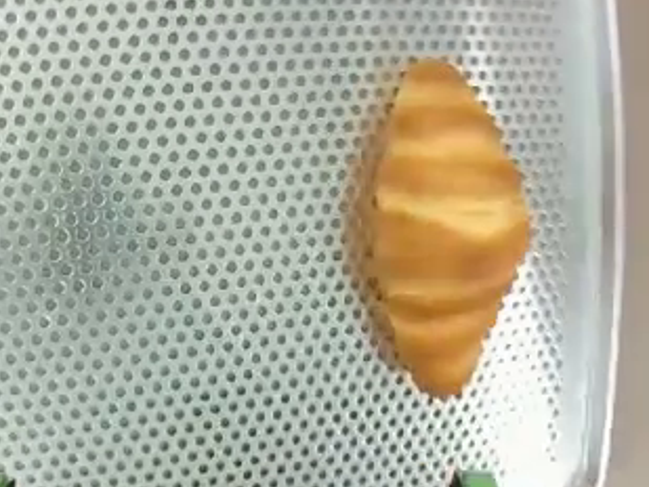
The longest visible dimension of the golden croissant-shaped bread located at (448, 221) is 14 centimetres.
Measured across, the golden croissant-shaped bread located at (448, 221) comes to 7 centimetres.
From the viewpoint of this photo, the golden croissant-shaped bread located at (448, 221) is 29 centimetres away.
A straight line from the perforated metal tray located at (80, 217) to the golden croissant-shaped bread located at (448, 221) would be 15 centimetres long.
